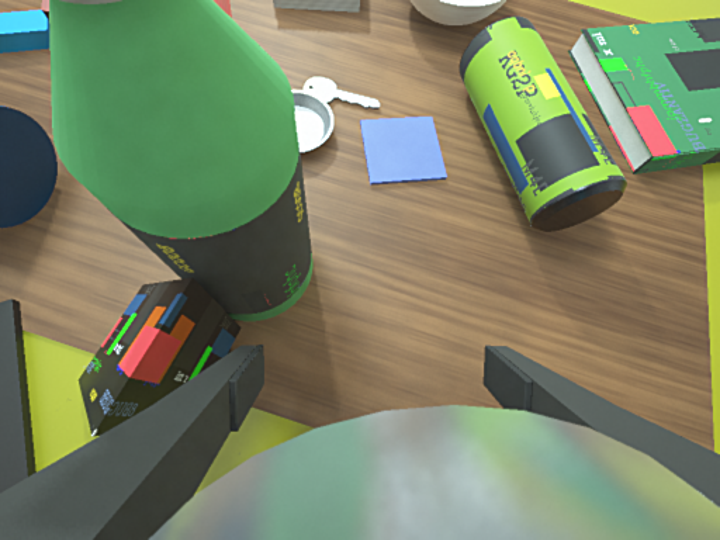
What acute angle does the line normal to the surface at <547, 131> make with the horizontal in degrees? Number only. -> 58
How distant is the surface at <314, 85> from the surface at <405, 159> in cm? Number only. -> 9
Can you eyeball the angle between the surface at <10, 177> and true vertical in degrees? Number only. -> 0
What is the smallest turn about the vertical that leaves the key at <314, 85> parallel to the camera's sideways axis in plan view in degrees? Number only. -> 15
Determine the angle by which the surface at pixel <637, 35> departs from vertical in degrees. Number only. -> 90
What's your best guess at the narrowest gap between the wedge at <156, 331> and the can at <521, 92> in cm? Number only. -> 18
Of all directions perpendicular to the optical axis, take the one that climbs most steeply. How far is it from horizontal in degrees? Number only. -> 22
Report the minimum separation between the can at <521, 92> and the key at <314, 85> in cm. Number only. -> 6
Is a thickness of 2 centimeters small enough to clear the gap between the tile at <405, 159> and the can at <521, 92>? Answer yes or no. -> yes
